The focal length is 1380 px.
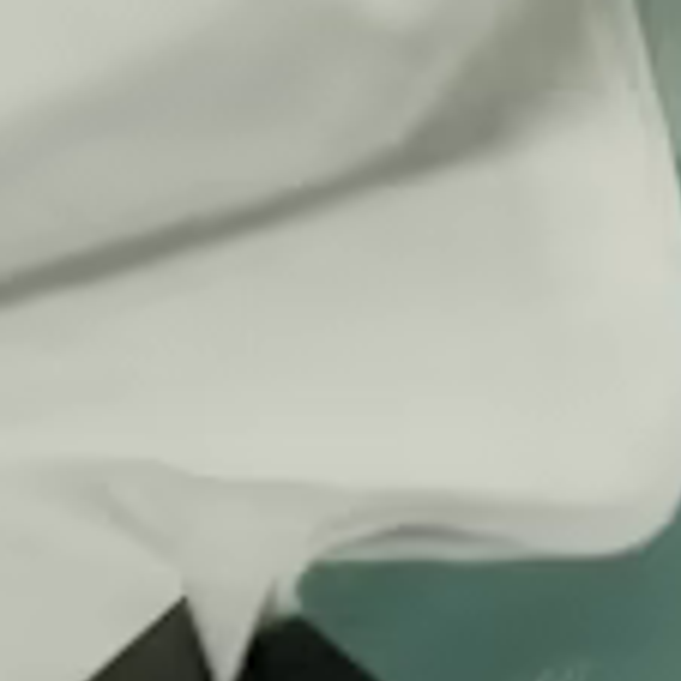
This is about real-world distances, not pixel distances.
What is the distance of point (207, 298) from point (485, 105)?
75 mm

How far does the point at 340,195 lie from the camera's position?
262 millimetres

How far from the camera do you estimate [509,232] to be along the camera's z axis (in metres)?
0.250

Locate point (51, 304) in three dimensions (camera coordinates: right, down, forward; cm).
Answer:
(-6.4, -0.8, 30.4)

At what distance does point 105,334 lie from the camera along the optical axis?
0.982 feet

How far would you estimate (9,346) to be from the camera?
309mm

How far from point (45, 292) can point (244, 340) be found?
0.170ft

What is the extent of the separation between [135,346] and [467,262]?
0.080 meters

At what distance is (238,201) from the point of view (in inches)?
10.75

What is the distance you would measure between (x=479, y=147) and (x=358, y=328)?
0.044m

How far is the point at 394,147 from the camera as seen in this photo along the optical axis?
25.2 centimetres

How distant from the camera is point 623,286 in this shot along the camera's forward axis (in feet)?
0.794

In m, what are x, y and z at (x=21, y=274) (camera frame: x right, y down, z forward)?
(-0.071, -0.015, 0.305)

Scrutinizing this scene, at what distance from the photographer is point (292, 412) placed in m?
0.280

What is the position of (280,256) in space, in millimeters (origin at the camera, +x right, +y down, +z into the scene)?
(-12, -17, 274)

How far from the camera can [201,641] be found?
17.4cm

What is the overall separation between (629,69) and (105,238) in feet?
0.386
